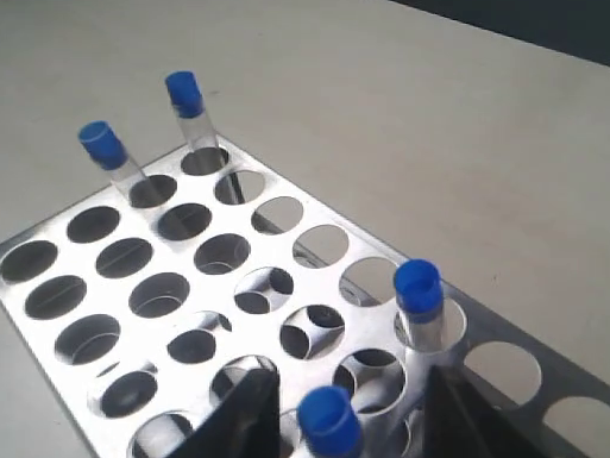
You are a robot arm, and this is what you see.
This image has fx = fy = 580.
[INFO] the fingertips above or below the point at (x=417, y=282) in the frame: below
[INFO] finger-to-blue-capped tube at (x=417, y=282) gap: 1.5 in
